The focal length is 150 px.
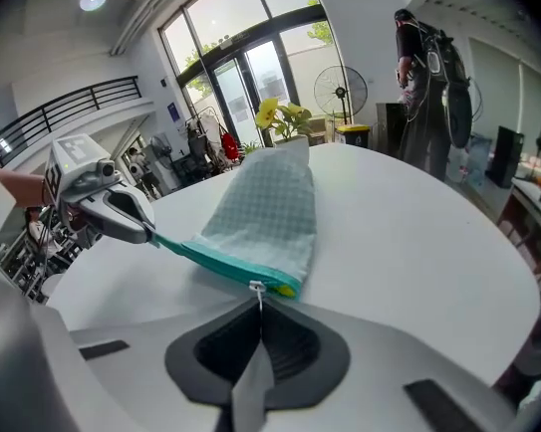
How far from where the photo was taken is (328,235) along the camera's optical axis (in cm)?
14.9

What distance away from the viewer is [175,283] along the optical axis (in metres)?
0.14

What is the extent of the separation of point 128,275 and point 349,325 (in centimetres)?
30.0

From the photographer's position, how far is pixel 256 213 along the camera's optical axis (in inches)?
6.36

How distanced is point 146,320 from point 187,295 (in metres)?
0.06

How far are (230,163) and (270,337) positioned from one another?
139.32 inches

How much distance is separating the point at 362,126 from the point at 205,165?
2.63 metres

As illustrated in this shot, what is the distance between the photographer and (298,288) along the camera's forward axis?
11.6cm

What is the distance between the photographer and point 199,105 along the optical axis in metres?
2.93

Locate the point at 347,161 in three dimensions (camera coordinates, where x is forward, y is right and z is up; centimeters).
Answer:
(29.8, 16.5, 11.7)

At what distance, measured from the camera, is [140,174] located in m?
3.09

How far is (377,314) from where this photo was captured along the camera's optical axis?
7.8 cm

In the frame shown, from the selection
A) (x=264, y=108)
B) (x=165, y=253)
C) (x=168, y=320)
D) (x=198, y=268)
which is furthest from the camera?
(x=264, y=108)

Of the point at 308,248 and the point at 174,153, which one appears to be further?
the point at 174,153

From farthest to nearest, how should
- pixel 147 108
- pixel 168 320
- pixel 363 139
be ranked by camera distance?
pixel 147 108 > pixel 363 139 > pixel 168 320

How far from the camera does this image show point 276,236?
0.15 meters

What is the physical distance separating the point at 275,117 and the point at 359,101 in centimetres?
258.6

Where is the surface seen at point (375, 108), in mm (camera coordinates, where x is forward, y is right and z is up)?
(1739, 1578, 1620)

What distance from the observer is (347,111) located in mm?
1997

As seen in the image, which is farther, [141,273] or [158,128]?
[158,128]

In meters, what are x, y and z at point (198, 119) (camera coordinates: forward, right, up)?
(2.595, -1.436, 1.989)

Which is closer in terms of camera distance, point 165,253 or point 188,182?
point 165,253

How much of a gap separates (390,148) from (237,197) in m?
2.28
